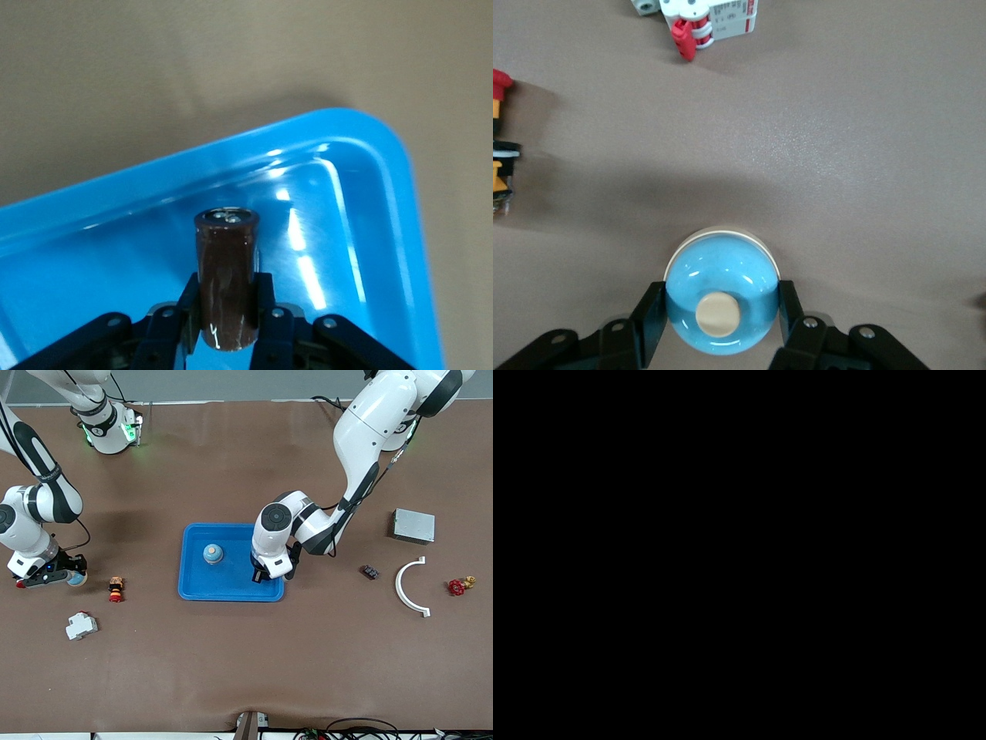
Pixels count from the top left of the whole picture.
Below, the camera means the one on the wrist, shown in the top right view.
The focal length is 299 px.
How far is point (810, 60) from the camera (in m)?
0.17
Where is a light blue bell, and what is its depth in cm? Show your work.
Location: (721, 296)
Edge pixels: (666, 291), (776, 291)
Span in pixels = 776 − 666 = 110 px
Physical span ≈ 5.2 cm
Distance = focal length × physical span / span in pixels = 299 × 5.2 / 110 = 14.1 cm
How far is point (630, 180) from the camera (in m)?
0.17
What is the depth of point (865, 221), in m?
0.17
